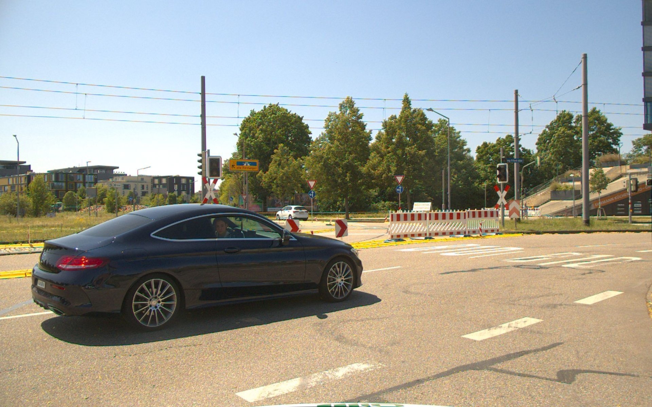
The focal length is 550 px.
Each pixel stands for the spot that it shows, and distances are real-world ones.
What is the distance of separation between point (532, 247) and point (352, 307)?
1155 cm

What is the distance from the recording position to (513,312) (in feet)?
24.2

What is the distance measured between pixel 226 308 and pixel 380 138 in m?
53.4

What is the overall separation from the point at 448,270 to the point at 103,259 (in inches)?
305

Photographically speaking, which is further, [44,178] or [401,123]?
[44,178]

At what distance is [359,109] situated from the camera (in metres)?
63.8

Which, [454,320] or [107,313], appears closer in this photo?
[107,313]

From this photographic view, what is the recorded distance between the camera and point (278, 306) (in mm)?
7414

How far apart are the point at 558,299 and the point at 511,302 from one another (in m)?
0.82

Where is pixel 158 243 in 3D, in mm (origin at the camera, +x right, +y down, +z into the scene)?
(-2023, 480, 6427)

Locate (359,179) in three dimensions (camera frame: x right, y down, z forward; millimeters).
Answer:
(3039, -2162, 59381)

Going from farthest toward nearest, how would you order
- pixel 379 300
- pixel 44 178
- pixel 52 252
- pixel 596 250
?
pixel 44 178, pixel 596 250, pixel 379 300, pixel 52 252

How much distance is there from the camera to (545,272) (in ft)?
37.5

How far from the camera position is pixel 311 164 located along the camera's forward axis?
6210cm

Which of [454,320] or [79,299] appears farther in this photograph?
[454,320]

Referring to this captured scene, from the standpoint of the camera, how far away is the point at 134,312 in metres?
6.06

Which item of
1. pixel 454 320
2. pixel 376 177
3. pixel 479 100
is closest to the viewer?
pixel 454 320

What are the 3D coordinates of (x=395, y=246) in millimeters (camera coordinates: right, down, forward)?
(2070, 1398, 17581)

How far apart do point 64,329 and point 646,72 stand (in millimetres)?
73927

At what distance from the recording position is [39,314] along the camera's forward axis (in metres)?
5.48

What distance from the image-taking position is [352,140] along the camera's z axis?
6673 centimetres

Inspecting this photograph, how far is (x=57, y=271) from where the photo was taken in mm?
5601

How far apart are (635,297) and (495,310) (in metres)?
2.65
